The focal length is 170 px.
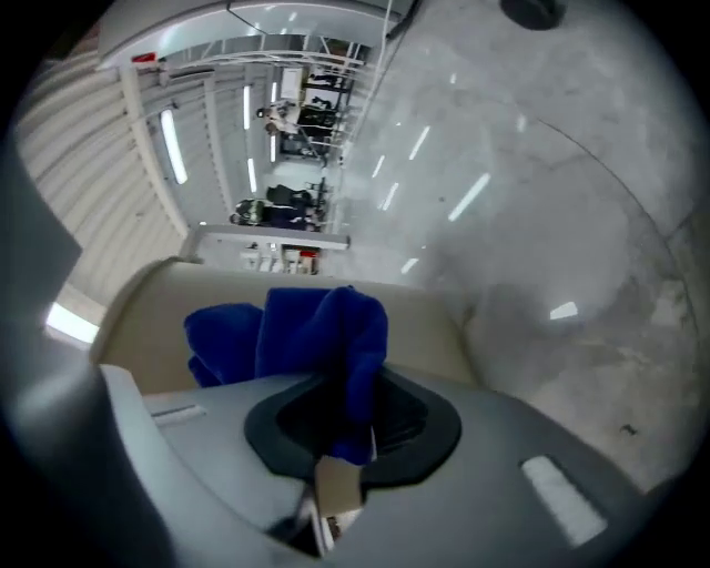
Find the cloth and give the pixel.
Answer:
(316, 333)

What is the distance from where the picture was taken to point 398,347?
0.501 ft

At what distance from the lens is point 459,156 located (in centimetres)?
19.3

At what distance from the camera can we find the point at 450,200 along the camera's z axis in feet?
0.712

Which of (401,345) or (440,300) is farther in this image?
(440,300)

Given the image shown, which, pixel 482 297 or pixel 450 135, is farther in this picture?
pixel 450 135

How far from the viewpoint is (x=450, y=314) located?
207 millimetres

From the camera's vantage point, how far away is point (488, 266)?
0.159 m

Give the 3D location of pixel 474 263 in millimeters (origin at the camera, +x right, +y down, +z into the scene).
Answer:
(139, -20, 179)

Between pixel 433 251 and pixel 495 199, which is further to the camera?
pixel 433 251

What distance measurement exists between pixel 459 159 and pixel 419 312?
230mm

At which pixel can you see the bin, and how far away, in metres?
(455,322), 0.199 metres

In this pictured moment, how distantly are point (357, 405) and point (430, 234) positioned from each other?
260 millimetres

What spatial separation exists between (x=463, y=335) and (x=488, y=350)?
0.039m

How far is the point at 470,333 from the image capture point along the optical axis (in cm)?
17.2

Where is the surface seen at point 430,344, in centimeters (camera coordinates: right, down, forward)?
(7.7, 6.9, 16.5)

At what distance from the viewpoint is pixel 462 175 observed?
19.3cm

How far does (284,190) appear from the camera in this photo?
2.822m

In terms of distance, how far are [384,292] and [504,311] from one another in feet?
0.440
